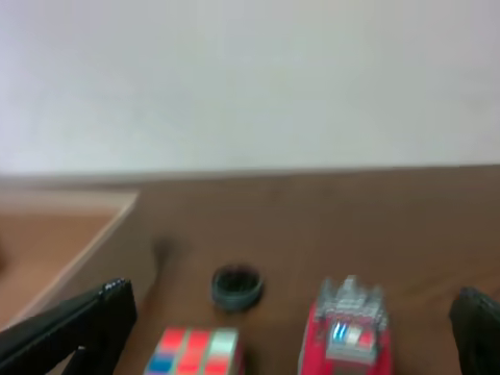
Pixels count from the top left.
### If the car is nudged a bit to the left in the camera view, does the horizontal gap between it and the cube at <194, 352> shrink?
yes

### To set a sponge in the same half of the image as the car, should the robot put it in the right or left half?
right

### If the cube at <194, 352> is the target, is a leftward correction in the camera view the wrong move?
no

